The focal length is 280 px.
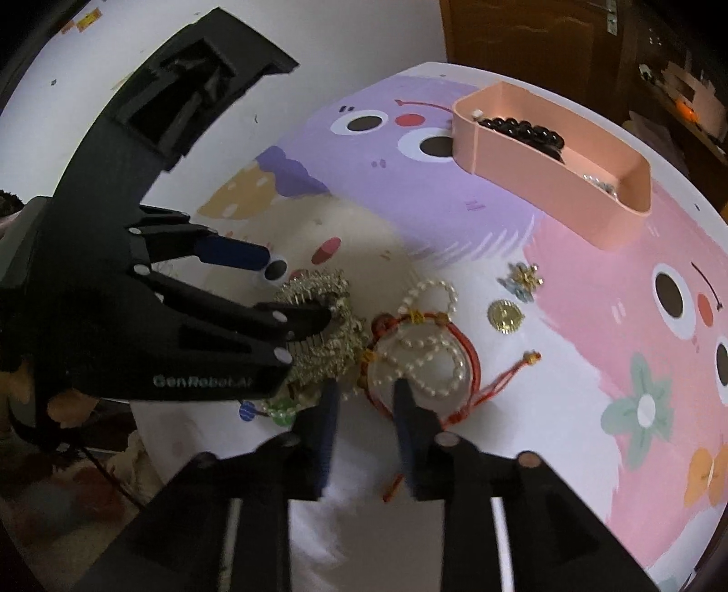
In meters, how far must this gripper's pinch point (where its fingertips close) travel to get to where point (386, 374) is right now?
0.02

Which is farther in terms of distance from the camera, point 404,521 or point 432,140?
point 432,140

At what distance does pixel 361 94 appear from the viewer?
1.000 ft

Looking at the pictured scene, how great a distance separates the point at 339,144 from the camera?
24.8 cm

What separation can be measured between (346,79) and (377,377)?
102.2 cm

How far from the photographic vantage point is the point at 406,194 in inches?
7.83

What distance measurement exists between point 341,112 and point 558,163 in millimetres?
270

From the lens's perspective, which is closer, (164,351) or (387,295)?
(164,351)

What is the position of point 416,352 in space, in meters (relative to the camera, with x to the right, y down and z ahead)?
(0.028, 0.021, 0.148)

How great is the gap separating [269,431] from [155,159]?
5.77 inches

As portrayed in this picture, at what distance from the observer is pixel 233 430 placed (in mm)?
150

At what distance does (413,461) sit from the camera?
0.07 metres

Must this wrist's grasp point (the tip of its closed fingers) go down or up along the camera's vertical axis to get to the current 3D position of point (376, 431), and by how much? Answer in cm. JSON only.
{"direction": "down", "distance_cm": 2.5}

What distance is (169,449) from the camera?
0.496ft

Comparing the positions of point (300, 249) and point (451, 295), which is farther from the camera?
point (300, 249)

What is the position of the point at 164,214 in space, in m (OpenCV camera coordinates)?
(-0.124, -0.062, 0.132)

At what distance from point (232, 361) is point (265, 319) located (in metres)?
0.03

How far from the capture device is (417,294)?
0.532 ft

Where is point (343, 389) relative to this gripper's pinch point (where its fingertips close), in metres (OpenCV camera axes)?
(-0.013, 0.005, 0.019)

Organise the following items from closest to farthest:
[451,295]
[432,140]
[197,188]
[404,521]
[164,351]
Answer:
[164,351], [404,521], [451,295], [432,140], [197,188]

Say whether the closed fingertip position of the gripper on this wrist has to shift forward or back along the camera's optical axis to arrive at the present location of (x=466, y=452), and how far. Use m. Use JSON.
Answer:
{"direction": "back", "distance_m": 0.060}

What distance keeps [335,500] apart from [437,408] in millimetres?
74

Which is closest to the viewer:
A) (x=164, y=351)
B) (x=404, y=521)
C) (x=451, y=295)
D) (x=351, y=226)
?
(x=164, y=351)

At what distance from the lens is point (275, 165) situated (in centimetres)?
25.5

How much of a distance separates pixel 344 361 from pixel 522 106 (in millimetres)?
307

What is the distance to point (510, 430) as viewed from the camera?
0.12m

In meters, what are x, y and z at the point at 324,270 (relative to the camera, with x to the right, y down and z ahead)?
(-0.027, -0.029, 0.182)
